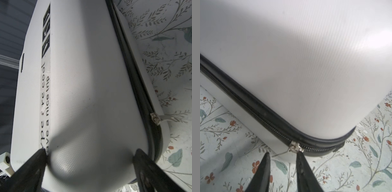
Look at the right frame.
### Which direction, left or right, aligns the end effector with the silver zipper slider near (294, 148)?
Right

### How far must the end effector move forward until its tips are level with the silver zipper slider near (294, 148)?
0.8 centimeters

